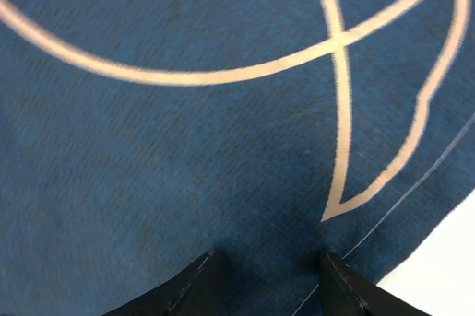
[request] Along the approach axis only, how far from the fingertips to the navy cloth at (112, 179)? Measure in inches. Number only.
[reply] 0.9
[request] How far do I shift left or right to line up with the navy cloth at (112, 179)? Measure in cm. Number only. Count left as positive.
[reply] 6.3
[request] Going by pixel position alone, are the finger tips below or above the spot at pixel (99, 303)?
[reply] above
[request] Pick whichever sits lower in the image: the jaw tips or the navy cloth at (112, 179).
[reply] the jaw tips
